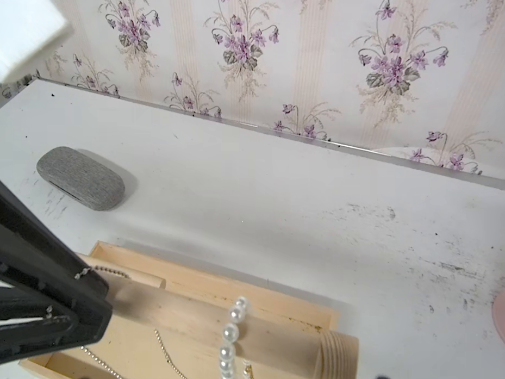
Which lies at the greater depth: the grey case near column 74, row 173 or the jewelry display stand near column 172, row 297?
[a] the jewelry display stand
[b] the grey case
[b] the grey case
